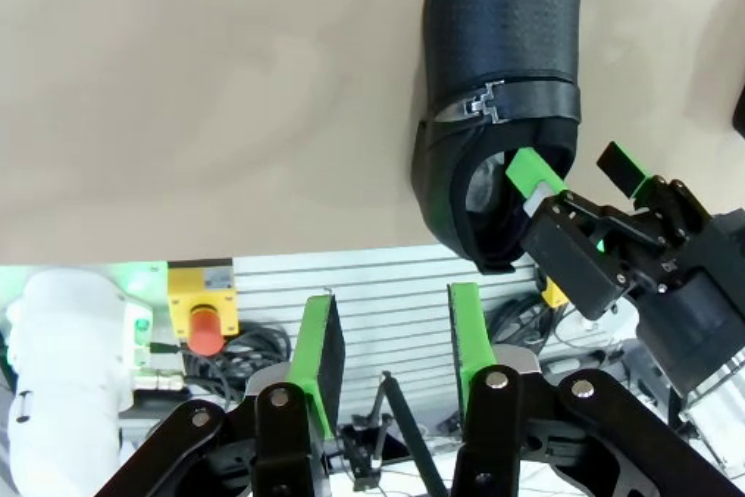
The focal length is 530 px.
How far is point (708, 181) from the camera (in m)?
0.541
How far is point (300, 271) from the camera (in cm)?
62.2
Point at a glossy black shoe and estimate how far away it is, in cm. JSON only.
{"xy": [503, 49], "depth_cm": 29.7}
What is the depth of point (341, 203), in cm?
40.2
